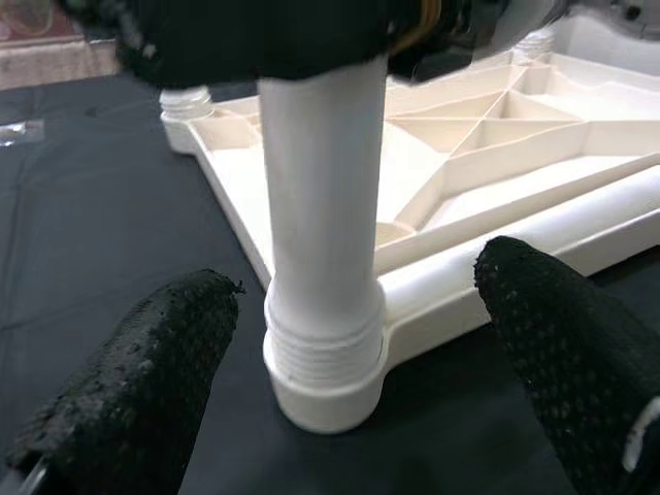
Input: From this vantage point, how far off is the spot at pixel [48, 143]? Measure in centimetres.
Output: 47
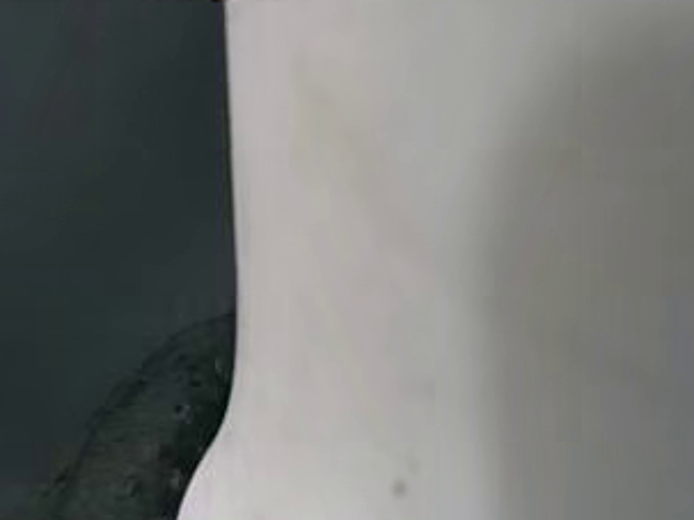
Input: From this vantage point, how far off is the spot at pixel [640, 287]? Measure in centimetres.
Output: 5
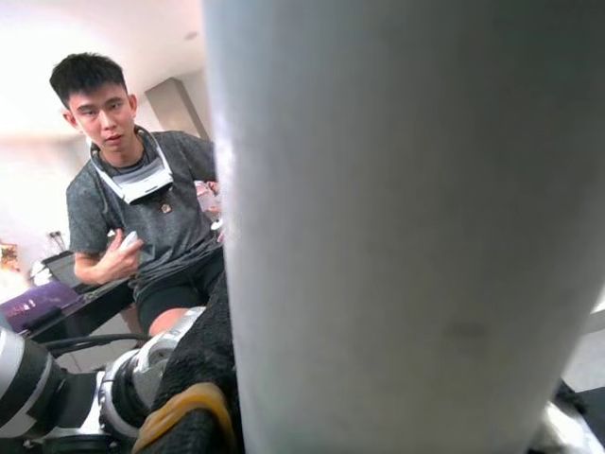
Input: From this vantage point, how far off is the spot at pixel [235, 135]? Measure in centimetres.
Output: 6
